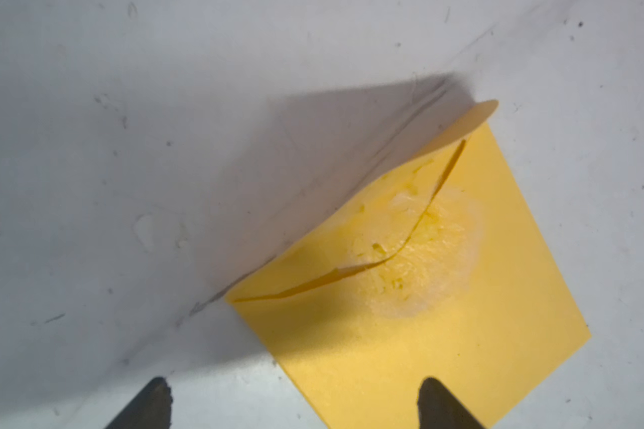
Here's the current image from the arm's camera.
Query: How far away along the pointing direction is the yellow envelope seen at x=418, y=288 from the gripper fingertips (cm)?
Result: 4
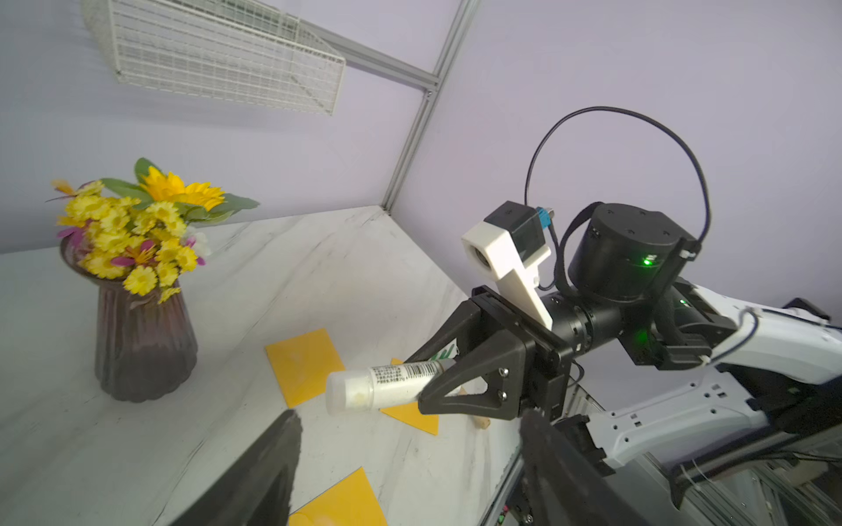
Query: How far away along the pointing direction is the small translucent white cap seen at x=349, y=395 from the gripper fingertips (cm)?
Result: 7
